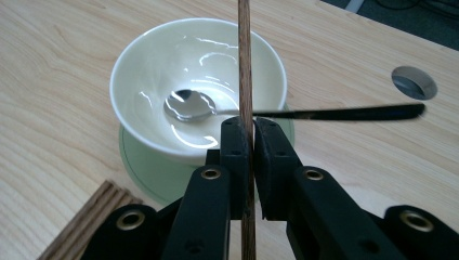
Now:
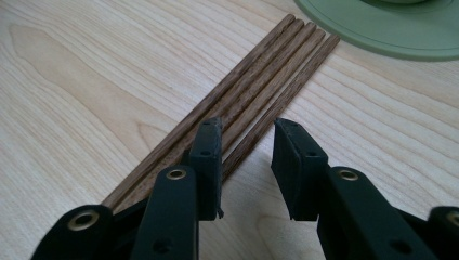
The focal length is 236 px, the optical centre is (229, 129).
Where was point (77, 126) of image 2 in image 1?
out of view
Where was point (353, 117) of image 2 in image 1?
out of view
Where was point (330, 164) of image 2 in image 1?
on the gripper
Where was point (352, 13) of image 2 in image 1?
[163, 170]
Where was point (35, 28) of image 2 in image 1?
out of view
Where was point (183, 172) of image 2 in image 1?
on the gripper
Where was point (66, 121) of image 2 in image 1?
out of view
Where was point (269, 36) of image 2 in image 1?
[83, 208]
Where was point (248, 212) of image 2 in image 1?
out of view
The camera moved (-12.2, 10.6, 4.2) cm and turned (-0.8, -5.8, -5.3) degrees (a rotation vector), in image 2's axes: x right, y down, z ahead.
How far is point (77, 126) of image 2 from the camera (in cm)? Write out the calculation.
In image 1: out of view, so can't triangulate
Estimated depth ≈ 12.4 cm
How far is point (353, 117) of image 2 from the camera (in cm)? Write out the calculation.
In image 1: out of view, so can't triangulate
Estimated depth ≈ 12.6 cm
